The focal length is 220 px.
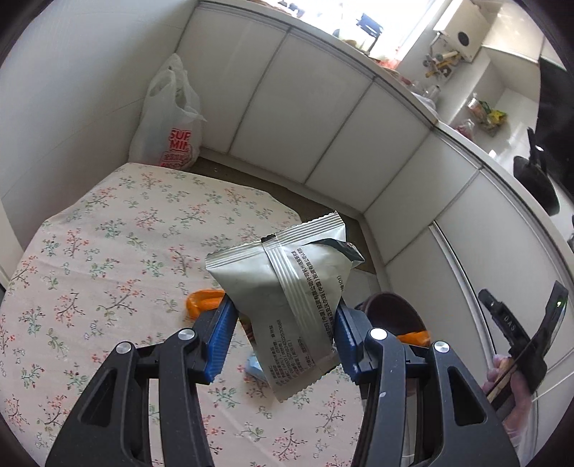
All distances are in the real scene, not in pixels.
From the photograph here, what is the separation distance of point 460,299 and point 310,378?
73.6cm

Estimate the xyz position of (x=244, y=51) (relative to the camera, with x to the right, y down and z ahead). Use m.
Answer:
(-0.149, -0.719, 0.619)

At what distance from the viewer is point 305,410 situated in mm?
253

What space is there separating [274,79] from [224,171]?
48.2 centimetres

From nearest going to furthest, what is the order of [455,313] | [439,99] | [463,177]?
1. [455,313]
2. [463,177]
3. [439,99]

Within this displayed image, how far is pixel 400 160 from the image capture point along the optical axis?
3.155 ft

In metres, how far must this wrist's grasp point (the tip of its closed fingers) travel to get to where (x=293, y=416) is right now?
0.245

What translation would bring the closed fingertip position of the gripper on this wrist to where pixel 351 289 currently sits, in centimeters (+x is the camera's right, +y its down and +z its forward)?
(28.8, 18.2, 74.8)

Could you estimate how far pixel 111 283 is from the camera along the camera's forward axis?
9.65 inches

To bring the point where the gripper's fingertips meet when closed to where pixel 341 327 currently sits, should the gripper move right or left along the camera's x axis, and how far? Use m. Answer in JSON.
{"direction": "right", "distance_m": 0.025}

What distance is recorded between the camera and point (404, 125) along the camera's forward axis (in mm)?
830

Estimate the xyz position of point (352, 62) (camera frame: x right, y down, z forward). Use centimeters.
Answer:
(27.9, -70.4, 65.1)

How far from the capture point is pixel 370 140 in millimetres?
906

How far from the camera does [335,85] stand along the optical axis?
0.729m

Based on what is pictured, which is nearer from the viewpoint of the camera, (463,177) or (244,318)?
(244,318)

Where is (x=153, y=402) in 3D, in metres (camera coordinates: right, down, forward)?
(-0.156, 0.198, 0.177)

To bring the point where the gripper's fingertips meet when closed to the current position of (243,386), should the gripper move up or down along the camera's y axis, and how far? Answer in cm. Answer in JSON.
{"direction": "down", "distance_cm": 16.6}

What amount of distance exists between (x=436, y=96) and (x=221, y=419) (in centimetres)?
181.3

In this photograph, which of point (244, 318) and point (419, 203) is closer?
point (244, 318)

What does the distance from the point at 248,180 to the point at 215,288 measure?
30.81 inches

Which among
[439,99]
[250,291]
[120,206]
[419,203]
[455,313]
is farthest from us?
[439,99]

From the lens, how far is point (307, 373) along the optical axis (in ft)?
0.331

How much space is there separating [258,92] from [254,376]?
0.924m

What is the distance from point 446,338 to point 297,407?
0.604 m

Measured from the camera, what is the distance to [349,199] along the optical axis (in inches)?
45.39

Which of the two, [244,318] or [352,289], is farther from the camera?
[352,289]

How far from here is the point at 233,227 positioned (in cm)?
43.4
